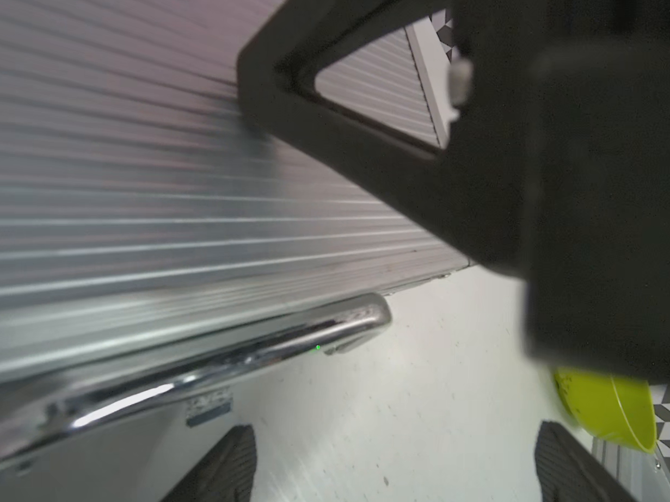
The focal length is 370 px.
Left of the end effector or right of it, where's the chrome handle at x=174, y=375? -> Left
